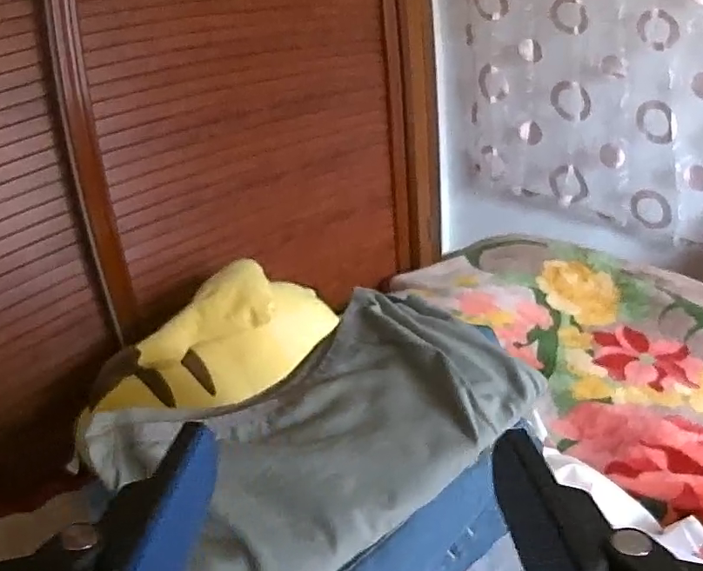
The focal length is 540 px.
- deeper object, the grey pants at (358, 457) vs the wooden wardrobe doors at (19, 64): wooden wardrobe doors
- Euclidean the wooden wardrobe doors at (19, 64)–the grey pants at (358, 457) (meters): 0.68
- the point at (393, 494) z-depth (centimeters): 24
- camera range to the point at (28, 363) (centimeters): 70
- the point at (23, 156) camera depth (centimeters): 63
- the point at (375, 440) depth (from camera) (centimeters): 27
